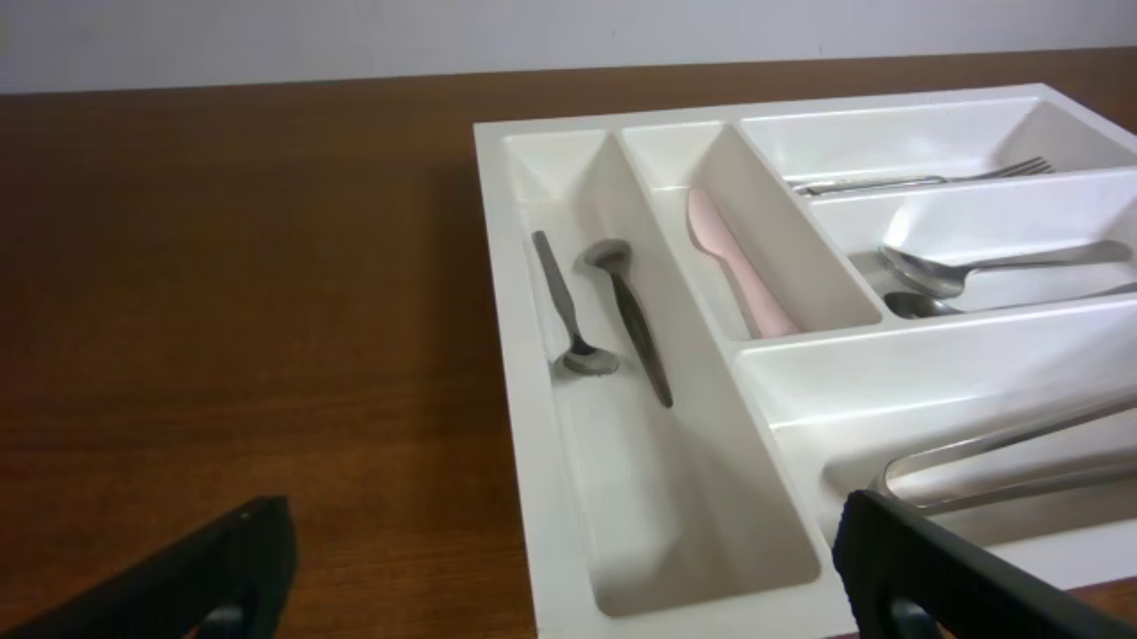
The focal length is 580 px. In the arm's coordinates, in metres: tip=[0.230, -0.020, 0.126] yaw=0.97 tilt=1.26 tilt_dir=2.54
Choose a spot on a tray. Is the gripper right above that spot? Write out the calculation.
Tray: at (681, 497)
Going straight down, the gripper lands: below the picture
Error right in the picture ≈ 0.051 m
Error up in the picture ≈ 0.081 m
Picture right, in the arm's axes = (cos(yaw), sin(yaw)) = (cos(0.97), sin(0.97)) = (0.565, 0.825)
Picture up, in the arm's axes = (-sin(yaw), cos(yaw)) = (-0.825, 0.565)
Move = error right * picture right + error up * picture up = 0.051 * (0.565, 0.825) + 0.081 * (-0.825, 0.565) = (-0.038, 0.088) m
Goal = tip + move = (0.230, -0.020) + (-0.038, 0.088) = (0.192, 0.068) m
Distance to move = sqrt((-0.038)^2 + 0.088^2) = 0.096 m
Lined up (within 0.02 m)? 0.096 >= 0.02, so no
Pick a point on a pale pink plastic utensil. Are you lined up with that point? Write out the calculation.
Pale pink plastic utensil: at (768, 320)
Going straight down, the gripper lands: below the picture
Error right in the picture ≈ 0.113 m
Error up in the picture ≈ 0.188 m
Picture right, in the arm's axes = (cos(yaw), sin(yaw)) = (cos(0.97), sin(0.97)) = (0.565, 0.825)
Picture up, in the arm's axes = (-sin(yaw), cos(yaw)) = (-0.825, 0.565)
Move = error right * picture right + error up * picture up = 0.113 * (0.565, 0.825) + 0.188 * (-0.825, 0.565) = (-0.091, 0.199) m
Goal = tip + move = (0.230, -0.020) + (-0.091, 0.199) = (0.139, 0.179) m
Distance to move = sqrt((-0.091)^2 + 0.199^2) = 0.219 m
Lined up (within 0.02 m)? 0.219 >= 0.02, so no
